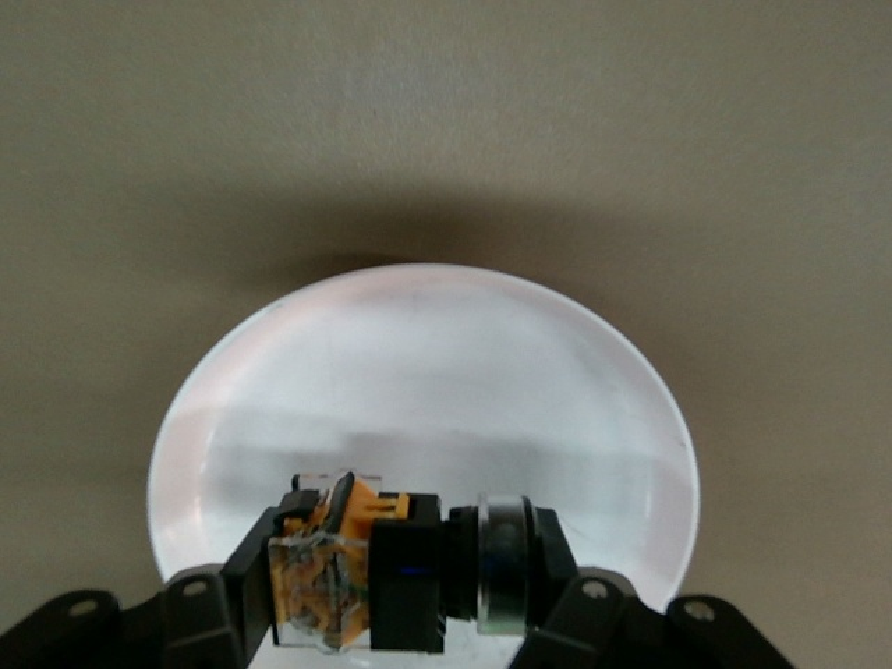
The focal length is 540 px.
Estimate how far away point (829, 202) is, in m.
0.172
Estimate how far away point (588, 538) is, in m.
0.204
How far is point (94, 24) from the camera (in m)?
0.152
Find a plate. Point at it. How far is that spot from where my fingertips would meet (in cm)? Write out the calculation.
Where the fingertips would meet: at (413, 533), depth ≈ 16.4 cm
Plate: at (453, 382), depth ≈ 18.5 cm
Ahead = object depth − fingertip depth = 18.5 − 16.4 = 2.1 cm
Right of the fingertips ≈ 1.2 cm
Down from the fingertips ≈ -4.4 cm
Total distance = √(ahead² + right² + down²) = √(2.1² + 1.2² + (-4.4)²) = 5.0 cm
